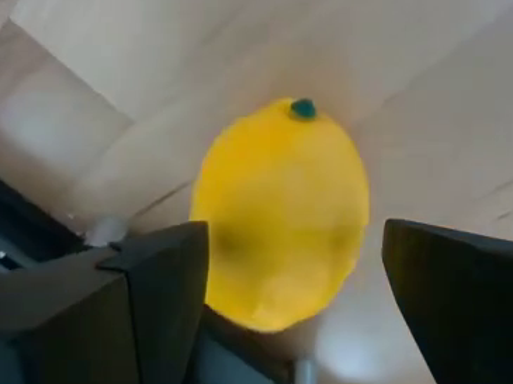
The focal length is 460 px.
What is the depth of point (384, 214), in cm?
15.3
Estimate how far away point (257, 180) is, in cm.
11.2
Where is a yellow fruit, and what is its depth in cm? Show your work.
Location: (280, 203)
Endpoints: (262, 108), (301, 320)
Size in the image = sqrt((301 - 262)^2 + (320 - 108)^2) = 216 px
Real size: about 5.6 cm
Distance from the camera = focal length * real size / size in the image = 460 * 5.6 / 216 = 11.9 cm
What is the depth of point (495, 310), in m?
0.072
